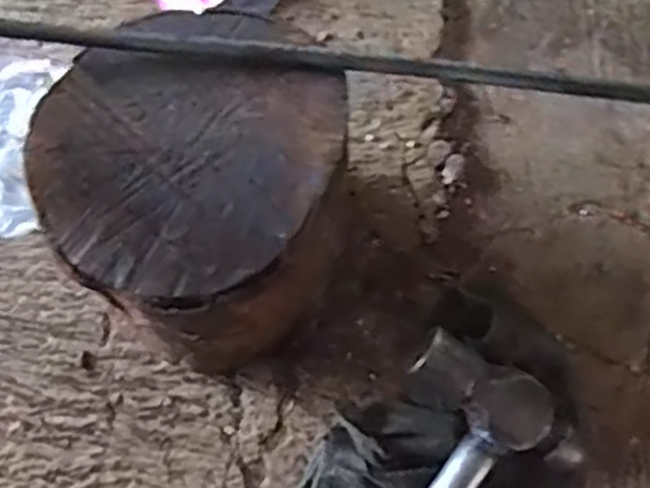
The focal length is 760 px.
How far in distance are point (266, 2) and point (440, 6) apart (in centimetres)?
16.0

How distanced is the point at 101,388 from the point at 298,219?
0.279 m

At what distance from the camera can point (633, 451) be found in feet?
1.875

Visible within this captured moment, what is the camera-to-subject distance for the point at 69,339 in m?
0.627

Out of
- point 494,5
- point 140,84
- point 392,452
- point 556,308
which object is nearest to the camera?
point 140,84

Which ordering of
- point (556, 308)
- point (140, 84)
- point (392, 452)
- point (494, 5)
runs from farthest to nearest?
1. point (494, 5)
2. point (556, 308)
3. point (392, 452)
4. point (140, 84)

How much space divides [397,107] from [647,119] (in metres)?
0.210

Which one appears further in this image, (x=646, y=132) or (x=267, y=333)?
(x=646, y=132)

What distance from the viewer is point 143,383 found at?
611 mm

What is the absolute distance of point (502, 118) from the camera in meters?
0.654

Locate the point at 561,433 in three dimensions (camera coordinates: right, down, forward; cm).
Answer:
(16.5, 13.2, 54.3)

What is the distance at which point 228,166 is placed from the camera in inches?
17.26

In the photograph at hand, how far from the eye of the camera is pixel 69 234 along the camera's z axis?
1.430ft

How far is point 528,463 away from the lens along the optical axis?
1.867ft

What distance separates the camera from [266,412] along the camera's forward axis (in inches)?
23.32

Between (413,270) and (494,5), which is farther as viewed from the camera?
(494,5)

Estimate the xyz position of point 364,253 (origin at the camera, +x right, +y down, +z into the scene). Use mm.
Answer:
(31, 7, 613)

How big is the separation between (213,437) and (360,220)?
206 millimetres

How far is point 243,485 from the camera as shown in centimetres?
57.9

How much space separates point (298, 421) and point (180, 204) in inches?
9.05

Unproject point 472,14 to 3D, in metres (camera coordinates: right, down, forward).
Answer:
(0.134, -0.209, 0.686)

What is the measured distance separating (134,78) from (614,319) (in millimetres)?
400

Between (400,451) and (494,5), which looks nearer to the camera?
(400,451)
